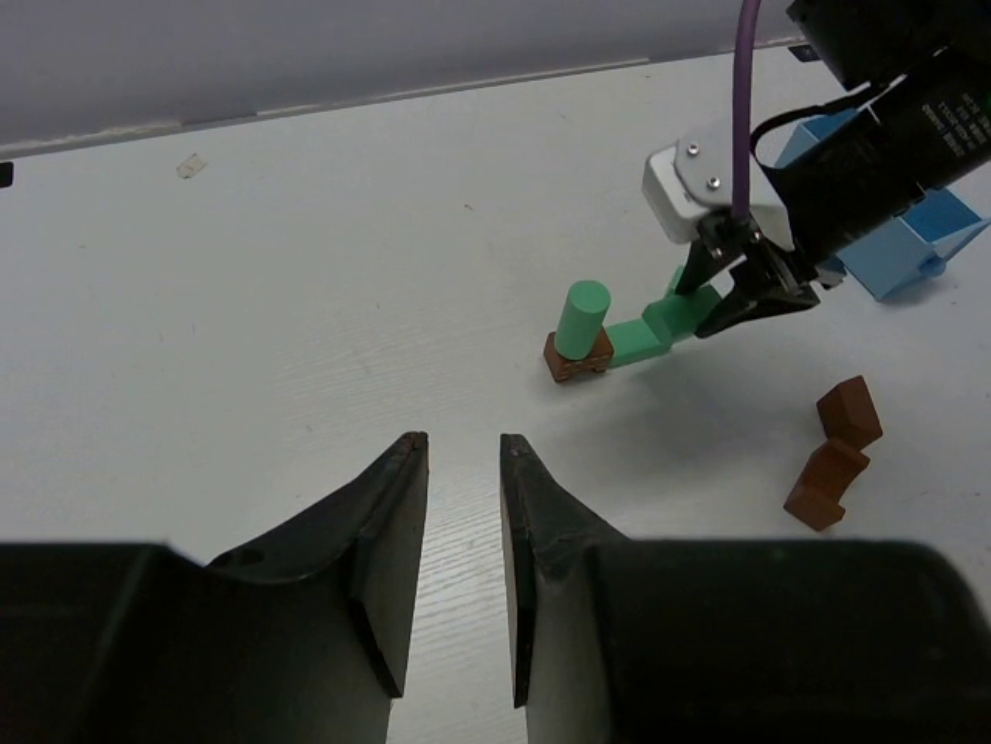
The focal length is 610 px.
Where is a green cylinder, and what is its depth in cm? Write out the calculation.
Location: (586, 306)
Endpoints: (563, 314), (601, 326)
Apparent size = sqrt((601 - 563)^2 + (326 - 314)^2) = 40 px
Actual size ≈ 2.8 cm
Distance from the camera = focal length * actual size / apparent size = 610 * 2.8 / 40 = 42.7 cm
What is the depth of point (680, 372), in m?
0.495
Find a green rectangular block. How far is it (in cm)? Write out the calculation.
Location: (635, 341)
Endpoints: (633, 321), (642, 361)
Apparent size = sqrt((642 - 633)^2 + (361 - 321)^2) = 41 px
Actual size ≈ 3.2 cm
Distance from the camera = focal length * actual size / apparent size = 610 * 3.2 / 41 = 47.6 cm
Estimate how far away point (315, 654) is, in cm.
6.1
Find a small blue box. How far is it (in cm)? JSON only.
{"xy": [914, 247], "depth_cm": 50.1}
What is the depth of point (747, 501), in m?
0.443
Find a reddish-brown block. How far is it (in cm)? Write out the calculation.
Location: (833, 464)
Endpoints: (807, 523), (849, 445)
Apparent size = sqrt((849 - 807)^2 + (523 - 445)^2) = 89 px
Actual size ≈ 6.4 cm
Distance from the camera = focal length * actual size / apparent size = 610 * 6.4 / 89 = 43.9 cm
